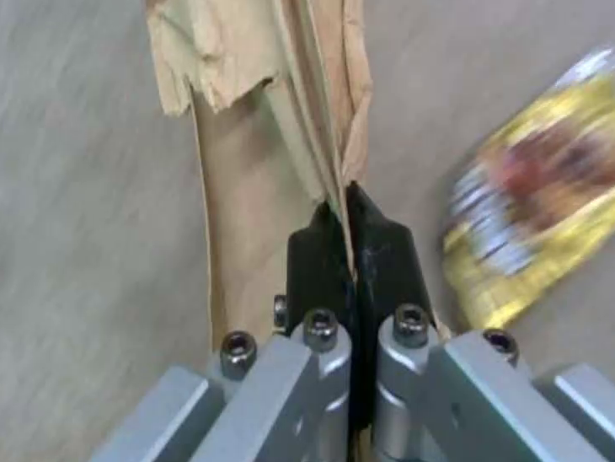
camera-to-yellow-brown wrapper located at x=562, y=186 distance (cm): 24.5
the spot at x=104, y=386 depth from viewpoint (cm): 21.7
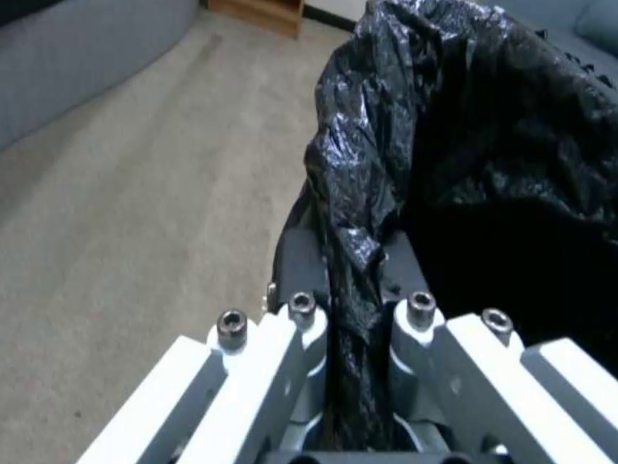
camera-to-spot at x=566, y=204 distance (cm): 16.2
the crinkly black bag located at x=465, y=145 depth from viewpoint (cm): 16.2
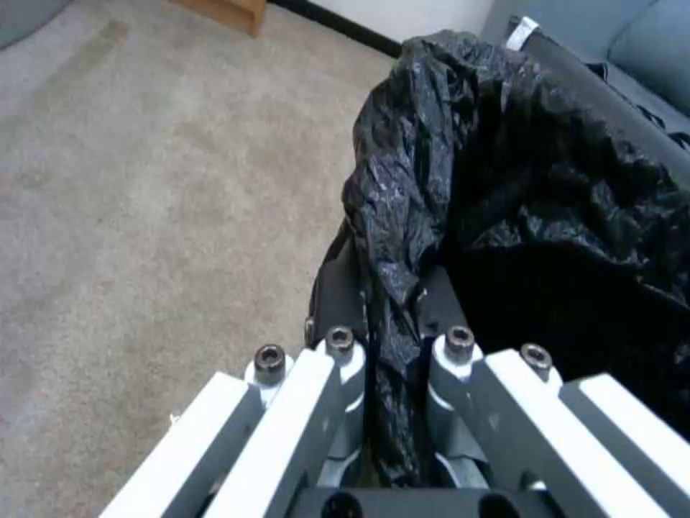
camera-to-spot at x=54, y=24 distance (cm): 73.6
the crinkly black bag located at x=546, y=180 depth from viewpoint (cm): 16.1
